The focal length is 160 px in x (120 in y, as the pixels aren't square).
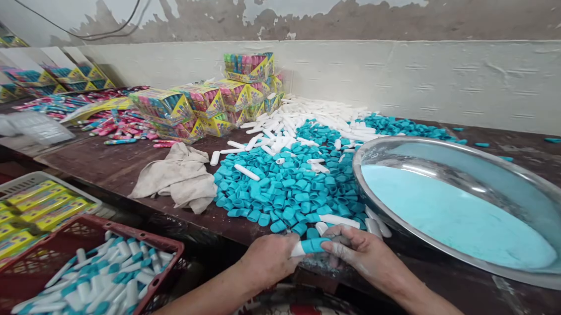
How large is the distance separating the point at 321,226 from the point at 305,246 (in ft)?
0.303

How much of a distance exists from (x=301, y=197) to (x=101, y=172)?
24.72 inches

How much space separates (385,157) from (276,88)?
2.133 feet

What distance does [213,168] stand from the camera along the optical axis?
489 millimetres

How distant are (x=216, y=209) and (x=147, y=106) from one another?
1.580 feet

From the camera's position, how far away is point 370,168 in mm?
451

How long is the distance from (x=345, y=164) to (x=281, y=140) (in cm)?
23.5

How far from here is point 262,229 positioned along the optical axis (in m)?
0.335

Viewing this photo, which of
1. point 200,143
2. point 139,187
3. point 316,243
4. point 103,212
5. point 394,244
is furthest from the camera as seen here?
point 103,212

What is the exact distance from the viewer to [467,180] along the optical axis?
428 mm

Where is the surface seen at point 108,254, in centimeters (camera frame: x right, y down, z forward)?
(-63.7, 47.8, 54.5)

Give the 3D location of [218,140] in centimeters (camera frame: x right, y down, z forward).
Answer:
(-25.4, -9.2, 61.7)

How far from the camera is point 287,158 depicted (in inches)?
17.56

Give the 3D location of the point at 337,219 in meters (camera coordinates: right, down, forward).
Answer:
(0.118, 0.173, 0.339)

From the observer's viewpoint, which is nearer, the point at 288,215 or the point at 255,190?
the point at 288,215

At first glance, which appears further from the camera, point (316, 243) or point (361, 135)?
point (361, 135)

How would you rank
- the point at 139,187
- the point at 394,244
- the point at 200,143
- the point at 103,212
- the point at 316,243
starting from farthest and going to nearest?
the point at 103,212 → the point at 200,143 → the point at 139,187 → the point at 394,244 → the point at 316,243

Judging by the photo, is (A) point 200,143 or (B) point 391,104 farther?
(B) point 391,104

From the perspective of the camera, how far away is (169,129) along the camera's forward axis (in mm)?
553

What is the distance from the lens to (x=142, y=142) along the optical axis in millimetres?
600

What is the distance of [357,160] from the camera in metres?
0.365

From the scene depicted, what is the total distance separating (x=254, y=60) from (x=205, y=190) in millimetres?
599

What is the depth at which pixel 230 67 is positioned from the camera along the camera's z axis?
1.965ft
